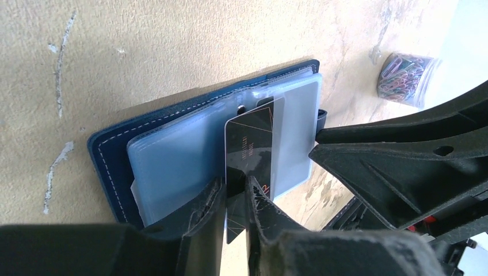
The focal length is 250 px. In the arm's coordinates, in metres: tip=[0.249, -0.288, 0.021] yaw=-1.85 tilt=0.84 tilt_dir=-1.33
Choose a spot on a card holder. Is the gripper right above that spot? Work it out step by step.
Card holder: pixel (107, 142)
Spot straight below the gripper: (234, 182)
Gap right in the picture ~ -0.059 m
Gap up in the picture ~ 0.042 m
Picture right, in the arm's axes = (cos(yaw), sin(yaw)) = (cos(-1.85), sin(-1.85)) = (-0.276, -0.961)
Picture up, in the arm's axes = (-sin(yaw), cos(yaw)) = (0.961, -0.276)
Move = gap right * picture right + gap up * picture up = -0.059 * (-0.276, -0.961) + 0.042 * (0.961, -0.276) = (0.057, 0.045) m
Goal = tip + move = (0.249, -0.288) + (0.057, 0.045) = (0.306, -0.243) m
Distance to move = sqrt(0.057**2 + 0.045**2) = 0.073 m
Lined up (within 0.02 m)? 0.073 >= 0.02, so no
